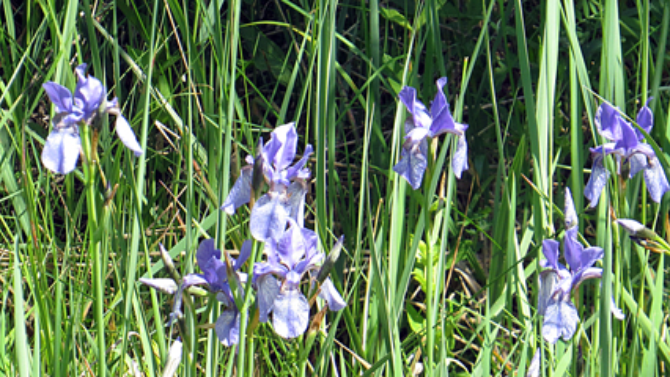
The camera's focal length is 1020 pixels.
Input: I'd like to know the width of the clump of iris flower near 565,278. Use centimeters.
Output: The clump of iris flower near 565,278: about 6.4 centimeters.
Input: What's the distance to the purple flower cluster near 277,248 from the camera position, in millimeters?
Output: 646 millimeters from the camera.
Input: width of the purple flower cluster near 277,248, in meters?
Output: It's about 0.122 meters across.
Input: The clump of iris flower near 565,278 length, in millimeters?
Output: close to 105 millimeters
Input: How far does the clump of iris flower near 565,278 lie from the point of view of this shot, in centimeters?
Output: 70.0 centimeters.
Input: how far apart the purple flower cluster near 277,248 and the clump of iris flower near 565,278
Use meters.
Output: Straight line: 0.205 meters.
